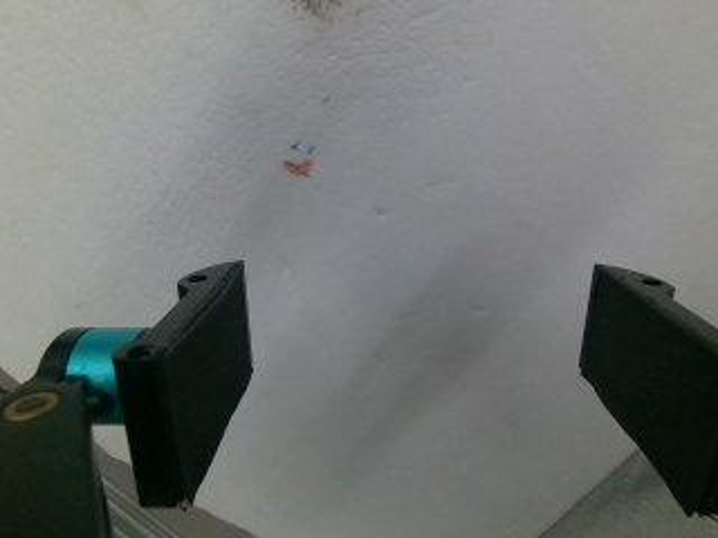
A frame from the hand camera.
the spot at pixel (555, 207)/the spot at pixel (16, 299) closer to camera: The spot at pixel (555, 207).
the spot at pixel (304, 101) → the spot at pixel (281, 420) length: 11 cm.
distance camera to the spot at pixel (142, 384): 7 cm.
dist the spot at pixel (261, 205) to the spot at pixel (142, 384): 10 cm.
extra depth of the spot at pixel (281, 420) over the spot at pixel (304, 101): 3 cm.
the spot at pixel (261, 205) depth value: 16 cm.
the spot at pixel (259, 223) observed depth: 16 cm.
range the spot at pixel (259, 223) to the spot at pixel (16, 299): 10 cm.
